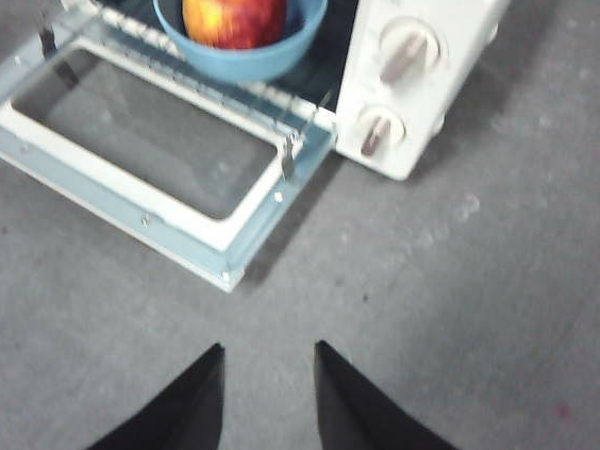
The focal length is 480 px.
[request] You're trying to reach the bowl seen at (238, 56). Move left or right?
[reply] left
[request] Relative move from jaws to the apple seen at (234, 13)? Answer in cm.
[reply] 2.3 cm to the left, 9.9 cm up, 25.0 cm forward
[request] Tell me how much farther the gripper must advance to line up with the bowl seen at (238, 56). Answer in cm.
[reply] roughly 23.3 cm
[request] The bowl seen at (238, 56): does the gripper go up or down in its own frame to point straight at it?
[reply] up
